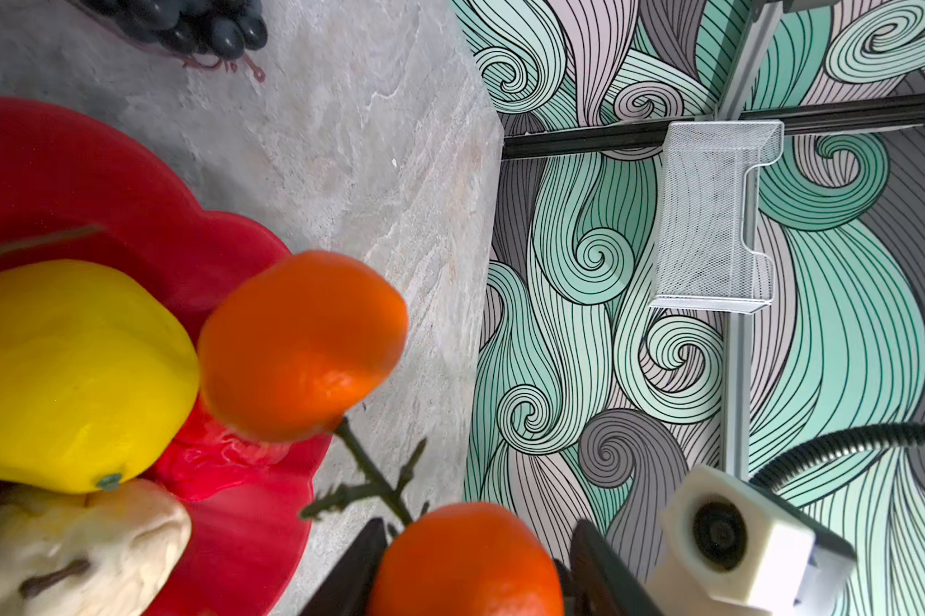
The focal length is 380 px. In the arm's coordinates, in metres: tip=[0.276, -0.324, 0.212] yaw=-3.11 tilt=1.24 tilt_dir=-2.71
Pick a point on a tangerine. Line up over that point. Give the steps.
Tangerine: at (465, 585)
Where the gripper would land: (146, 459)
Offset right in the picture ≈ -0.023 m, ignoring height (the point only appears right of the landing spot because of the viewpoint)
Offset up in the picture ≈ 0.008 m, ignoring height (the point only appears below the landing spot because of the viewpoint)
Picture right, in the arm's axes = (cos(yaw), sin(yaw)) = (cos(-3.11), sin(-3.11)) = (-1.000, -0.032)
Picture up, in the arm's axes = (-sin(yaw), cos(yaw)) = (0.032, -1.000)
Move = offset right × picture right + offset up × picture up = -0.023 × (-1.000, -0.032) + 0.008 × (0.032, -1.000) = (0.023, -0.007) m
New position = tip + move = (0.276, -0.324) + (0.023, -0.007) = (0.299, -0.331) m
Distance to move = √(0.023² + (-0.007)²) = 0.024 m
Lined up before the move (within 0.02 m)? 0.024 ≥ 0.02, so no
